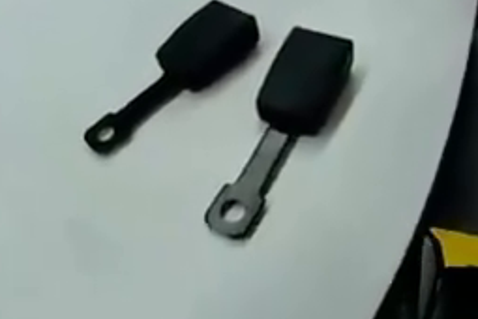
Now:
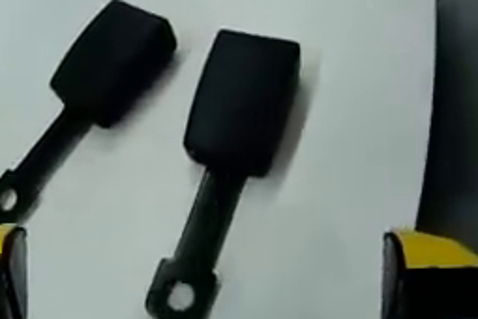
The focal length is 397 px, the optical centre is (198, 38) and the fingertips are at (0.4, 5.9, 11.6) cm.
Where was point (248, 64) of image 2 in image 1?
[312, 52]
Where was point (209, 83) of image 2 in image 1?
[281, 62]
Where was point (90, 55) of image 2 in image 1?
[191, 36]
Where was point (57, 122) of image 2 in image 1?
[156, 84]
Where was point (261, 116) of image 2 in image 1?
[317, 89]
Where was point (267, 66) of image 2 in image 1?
[326, 55]
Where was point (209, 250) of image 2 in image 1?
[262, 183]
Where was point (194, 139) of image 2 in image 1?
[264, 99]
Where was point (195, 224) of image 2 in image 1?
[254, 164]
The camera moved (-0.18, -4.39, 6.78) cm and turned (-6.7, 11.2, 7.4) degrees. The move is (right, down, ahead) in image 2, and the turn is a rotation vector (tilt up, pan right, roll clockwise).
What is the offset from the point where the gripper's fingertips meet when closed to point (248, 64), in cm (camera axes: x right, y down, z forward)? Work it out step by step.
Same point in image 1: (312, 52)
Lens distortion: small
With the camera's turn undone = (312, 52) rotated by (6.7, -11.2, -7.4) degrees = (230, -4)
Parallax in y = -4 - 64 = -68 px
Pixels from centre = -4 - 38 = -42 px
Depth = (focal length × move down - pixels from centre × move ahead) / parallax = (397 × (-4.39) - (-42) × 6.78) / (-68) = (-1742.83 - (-284.76)) / (-68) = -1458.07 / (-68) = 21.4 cm
Right of the camera = (x - centre x) × depth / focal length = (248 - 198) × 21.4 / 397 = 2.7 cm
Down from the camera = (y - centre y) × depth / focal length = (64 - 38) × 21.4 / 397 = 1.4 cm
Offset = (right, down, depth) - fingertips = (2.7, 1.4, 21.4) - (0.4, 5.9, 11.6) = (2.3, -4.5, 9.8) cm
Between the fingers? no
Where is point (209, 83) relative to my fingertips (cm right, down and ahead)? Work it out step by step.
Same point in image 1: (281, 62)
Lens distortion: small
With the camera's turn undone = (281, 62) rotated by (6.7, -11.2, -7.4) degrees = (202, 10)
Parallax in y = 10 - 83 = -73 px
Pixels from centre = 10 - 38 = -28 px
Depth = (focal length × move down - pixels from centre × move ahead) / parallax = (397 × (-4.39) - (-28) × 6.78) / (-73) = (-1742.83 - (-189.84)) / (-73) = -1552.99 / (-73) = 21.3 cm
Right of the camera = (x - centre x) × depth / focal length = (209 - 198) × 21.3 / 397 = 0.6 cm
Down from the camera = (y - centre y) × depth / focal length = (83 - 38) × 21.3 / 397 = 2.4 cm
Offset = (right, down, depth) - fingertips = (0.6, 2.4, 21.3) - (0.4, 5.9, 11.6) = (0.2, -3.5, 9.7) cm
Between the fingers? no
